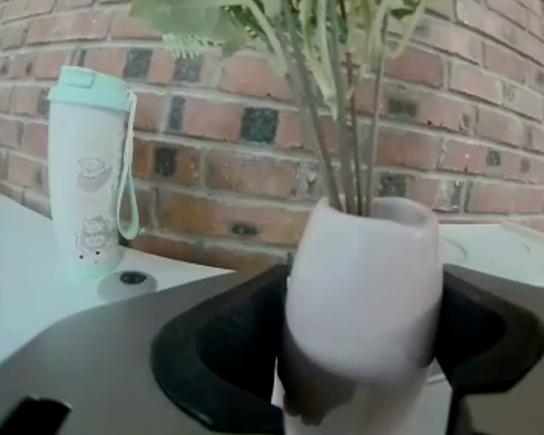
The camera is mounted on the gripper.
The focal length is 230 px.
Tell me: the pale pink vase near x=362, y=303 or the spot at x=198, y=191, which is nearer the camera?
the pale pink vase near x=362, y=303
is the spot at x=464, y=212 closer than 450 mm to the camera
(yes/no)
yes
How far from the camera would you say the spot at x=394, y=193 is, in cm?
26.1 cm
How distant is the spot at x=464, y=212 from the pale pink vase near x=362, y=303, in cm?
32.2 cm
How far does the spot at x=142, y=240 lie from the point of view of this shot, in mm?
318 mm
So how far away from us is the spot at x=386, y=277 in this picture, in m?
0.058 m
